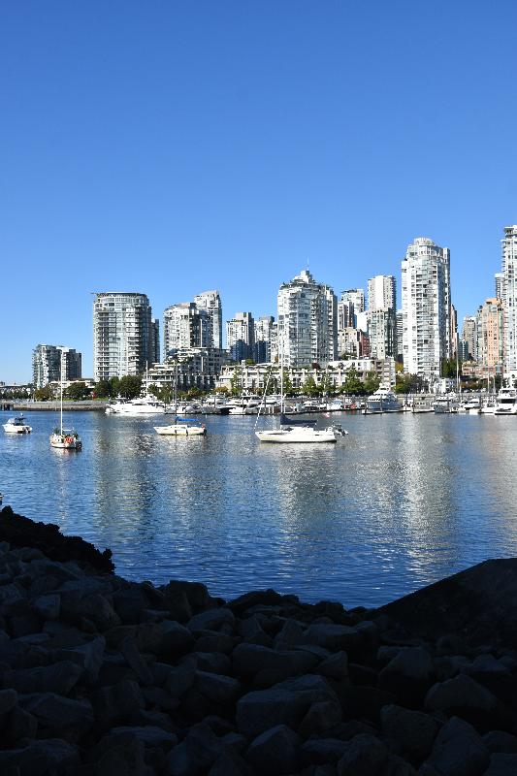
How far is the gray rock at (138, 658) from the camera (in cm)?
698.0
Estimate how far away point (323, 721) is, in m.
5.832
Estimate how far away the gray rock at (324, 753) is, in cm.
537.5
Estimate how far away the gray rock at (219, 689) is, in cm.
667.2
